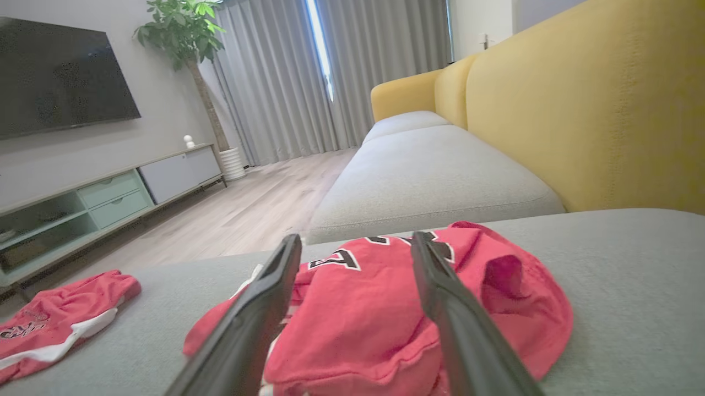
What's the camera's distance to the red garment seen at (55, 318)?

Roughly 0.34 m.

Give me the depth of the low TV cabinet seen at (109, 187).

The low TV cabinet seen at (109, 187) sits about 1.81 m away.

Work out how far the jersey seen at (357, 308) is from the camera's viewpoint.

Roughly 0.18 m from the viewpoint.

Tell me if the spot at (591, 20) is farther away than the spot at (329, 165). Answer yes or no.

no

For the log: distance between the spot at (591, 20) and the low TV cabinet seen at (109, 187)?

Estimated: 2.49 m.

What is the distance between the camera and the spot at (96, 153)?

It's roughly 2.04 m from the lens.

